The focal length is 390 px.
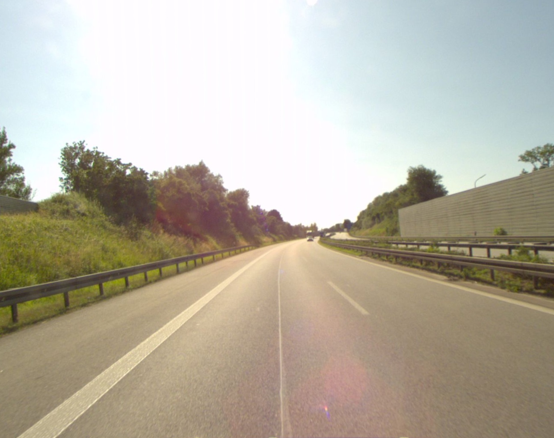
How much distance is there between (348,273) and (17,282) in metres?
12.4

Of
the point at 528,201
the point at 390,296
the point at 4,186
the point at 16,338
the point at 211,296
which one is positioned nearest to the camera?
the point at 16,338

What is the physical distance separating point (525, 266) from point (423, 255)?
661 centimetres

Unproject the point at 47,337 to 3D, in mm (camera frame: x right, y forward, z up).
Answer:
(-4128, 6800, -2120)

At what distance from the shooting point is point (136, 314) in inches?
347

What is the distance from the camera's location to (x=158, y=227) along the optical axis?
34351 mm

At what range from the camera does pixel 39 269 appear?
14.4 meters

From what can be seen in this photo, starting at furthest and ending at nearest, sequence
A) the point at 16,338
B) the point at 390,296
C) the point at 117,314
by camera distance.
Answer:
the point at 390,296 > the point at 117,314 > the point at 16,338

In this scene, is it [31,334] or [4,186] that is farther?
[4,186]

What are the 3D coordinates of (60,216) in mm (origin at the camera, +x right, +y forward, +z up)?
(-14029, 25091, 99)

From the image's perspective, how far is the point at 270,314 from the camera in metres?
8.46

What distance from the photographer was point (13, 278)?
12.9 metres

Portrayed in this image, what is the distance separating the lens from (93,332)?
7.08 metres

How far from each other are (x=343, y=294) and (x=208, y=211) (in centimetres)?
5420

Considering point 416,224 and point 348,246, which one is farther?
point 416,224

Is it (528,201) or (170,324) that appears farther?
(528,201)

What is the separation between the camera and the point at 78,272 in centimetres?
1657

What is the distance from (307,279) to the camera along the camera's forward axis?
1525cm

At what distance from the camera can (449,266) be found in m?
15.6

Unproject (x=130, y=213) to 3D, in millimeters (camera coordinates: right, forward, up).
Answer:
(-12874, 33929, 452)

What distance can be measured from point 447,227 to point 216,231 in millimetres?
36846

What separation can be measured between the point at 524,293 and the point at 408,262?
9.78 metres

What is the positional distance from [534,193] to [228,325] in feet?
121
